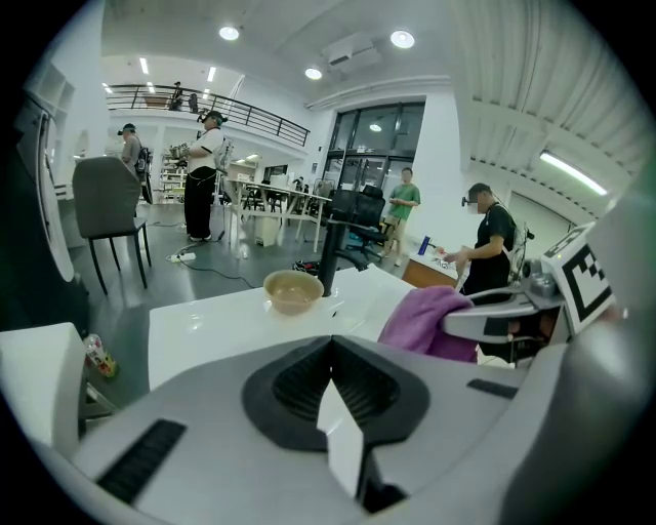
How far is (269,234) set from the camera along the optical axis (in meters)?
1.781

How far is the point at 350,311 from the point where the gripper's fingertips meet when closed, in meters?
0.251

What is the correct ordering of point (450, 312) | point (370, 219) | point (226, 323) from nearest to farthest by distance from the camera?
point (450, 312) → point (226, 323) → point (370, 219)

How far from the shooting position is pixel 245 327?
21.8 centimetres

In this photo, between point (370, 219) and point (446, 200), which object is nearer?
point (370, 219)

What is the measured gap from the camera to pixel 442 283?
0.971 m

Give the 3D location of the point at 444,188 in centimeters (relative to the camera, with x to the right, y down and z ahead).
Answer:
(253.9, -159.2, 273.1)

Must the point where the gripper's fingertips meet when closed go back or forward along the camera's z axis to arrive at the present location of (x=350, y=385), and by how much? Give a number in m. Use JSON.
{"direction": "back", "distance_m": 0.029}

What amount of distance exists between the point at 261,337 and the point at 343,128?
21.456 feet

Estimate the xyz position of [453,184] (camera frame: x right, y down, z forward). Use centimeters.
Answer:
(270.1, -165.7, 258.8)

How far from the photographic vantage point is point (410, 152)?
3.304 meters

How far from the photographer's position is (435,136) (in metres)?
2.562

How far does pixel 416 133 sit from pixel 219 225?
5186 mm

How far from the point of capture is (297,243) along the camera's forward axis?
2201 millimetres

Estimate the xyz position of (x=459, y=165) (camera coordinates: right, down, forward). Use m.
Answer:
(2.833, -2.056, 2.407)

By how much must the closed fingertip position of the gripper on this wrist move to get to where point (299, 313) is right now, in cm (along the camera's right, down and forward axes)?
(-6.3, 4.8, 17.5)

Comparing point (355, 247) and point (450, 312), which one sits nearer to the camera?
point (450, 312)

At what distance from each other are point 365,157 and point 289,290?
206.09 inches

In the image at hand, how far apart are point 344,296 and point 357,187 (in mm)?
4856

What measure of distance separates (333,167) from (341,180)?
69.4 cm

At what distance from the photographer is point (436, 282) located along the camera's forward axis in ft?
3.273

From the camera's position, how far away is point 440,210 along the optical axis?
287.6cm

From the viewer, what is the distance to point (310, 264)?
1.457 meters

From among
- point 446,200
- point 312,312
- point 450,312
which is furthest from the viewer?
point 446,200

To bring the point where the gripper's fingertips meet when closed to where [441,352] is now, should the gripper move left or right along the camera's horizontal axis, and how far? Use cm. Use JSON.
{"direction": "right", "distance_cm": 13.2}

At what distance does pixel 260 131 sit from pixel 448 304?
19.438 feet

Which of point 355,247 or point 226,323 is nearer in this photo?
point 226,323
